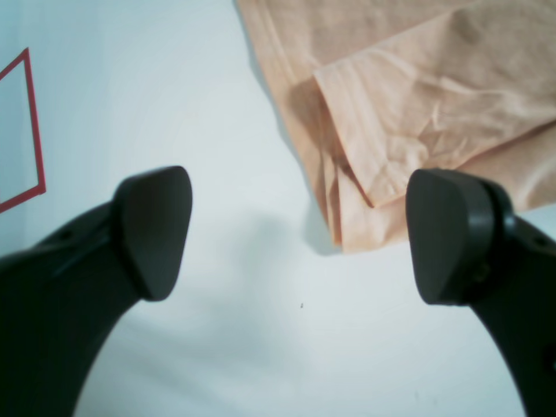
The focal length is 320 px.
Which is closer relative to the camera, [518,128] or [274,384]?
[518,128]

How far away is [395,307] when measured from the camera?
0.574 ft

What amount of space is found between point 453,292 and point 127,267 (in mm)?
79

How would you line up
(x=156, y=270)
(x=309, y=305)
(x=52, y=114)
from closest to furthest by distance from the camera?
(x=156, y=270) → (x=309, y=305) → (x=52, y=114)

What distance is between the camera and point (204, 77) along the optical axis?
256 mm

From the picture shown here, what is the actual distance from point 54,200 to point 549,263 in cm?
39.6

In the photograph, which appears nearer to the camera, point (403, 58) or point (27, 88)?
point (403, 58)

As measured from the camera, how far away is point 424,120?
0.175 metres

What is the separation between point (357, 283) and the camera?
0.610ft

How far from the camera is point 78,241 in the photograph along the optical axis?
68 millimetres

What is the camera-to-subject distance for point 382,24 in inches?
7.58

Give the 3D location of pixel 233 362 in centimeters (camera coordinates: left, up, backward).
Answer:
(3.1, -10.9, -22.4)

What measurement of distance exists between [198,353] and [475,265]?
0.729ft

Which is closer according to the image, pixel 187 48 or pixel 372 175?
pixel 372 175

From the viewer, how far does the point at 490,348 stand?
0.499 feet

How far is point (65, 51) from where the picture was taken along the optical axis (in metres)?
0.351

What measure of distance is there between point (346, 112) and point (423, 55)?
55mm

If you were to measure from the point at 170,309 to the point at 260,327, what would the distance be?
0.274 feet

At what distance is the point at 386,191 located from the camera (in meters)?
0.181

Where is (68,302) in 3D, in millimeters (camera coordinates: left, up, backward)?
(40, -18, -64)

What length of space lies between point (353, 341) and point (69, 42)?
40.2 cm

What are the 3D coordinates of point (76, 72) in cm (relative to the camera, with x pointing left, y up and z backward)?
(20.4, 13.8, -33.8)

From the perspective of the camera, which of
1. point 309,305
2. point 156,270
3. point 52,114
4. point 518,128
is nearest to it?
point 156,270
